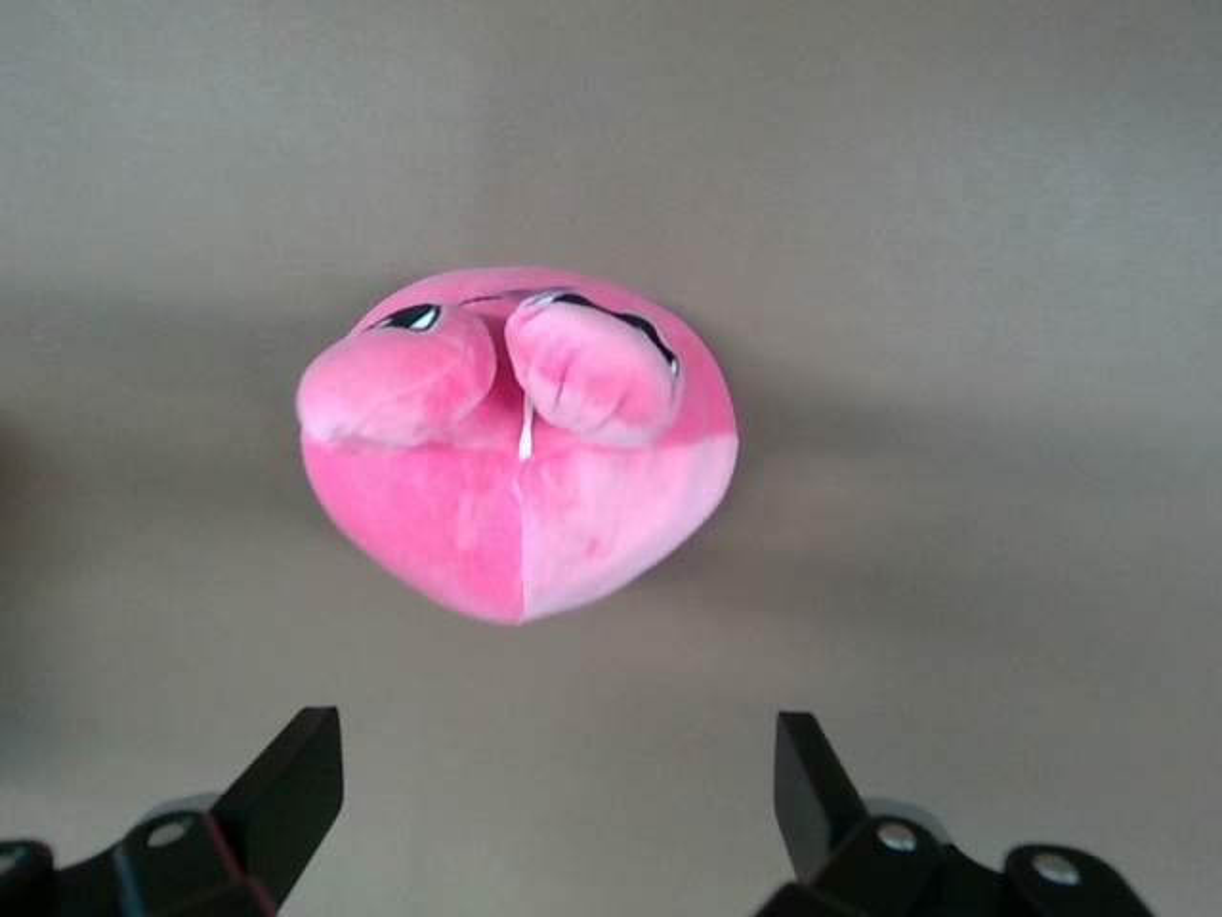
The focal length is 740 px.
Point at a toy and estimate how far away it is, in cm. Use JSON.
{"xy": [514, 449], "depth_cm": 24.4}
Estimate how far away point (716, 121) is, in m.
0.351
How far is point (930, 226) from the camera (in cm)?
36.5
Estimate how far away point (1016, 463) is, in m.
0.400
